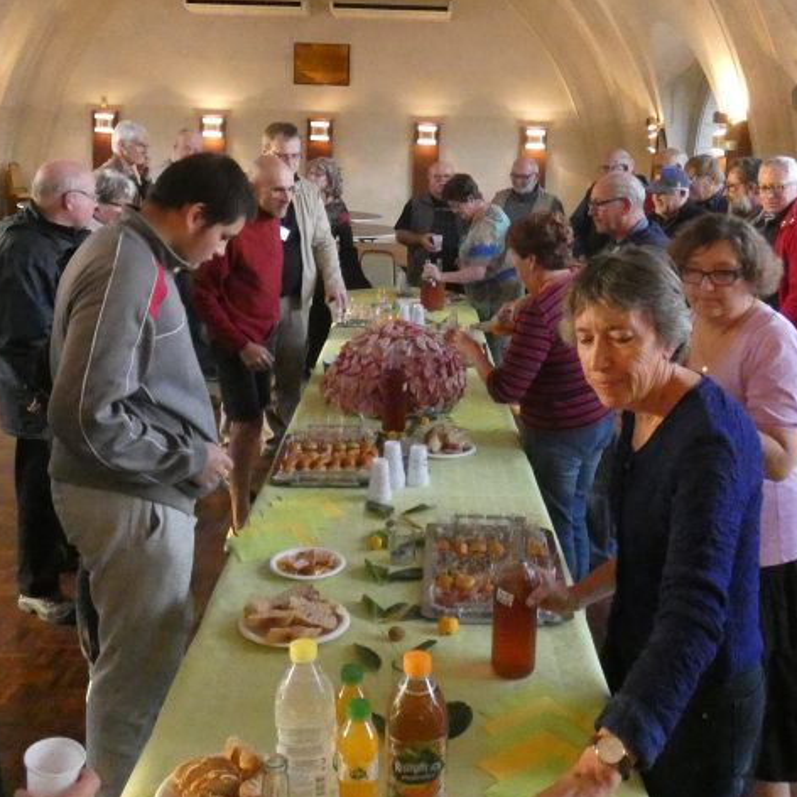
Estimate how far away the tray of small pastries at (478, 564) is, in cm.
226.6
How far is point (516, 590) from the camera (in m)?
1.921
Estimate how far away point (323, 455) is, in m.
3.055
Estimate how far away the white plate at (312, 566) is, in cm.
234.2
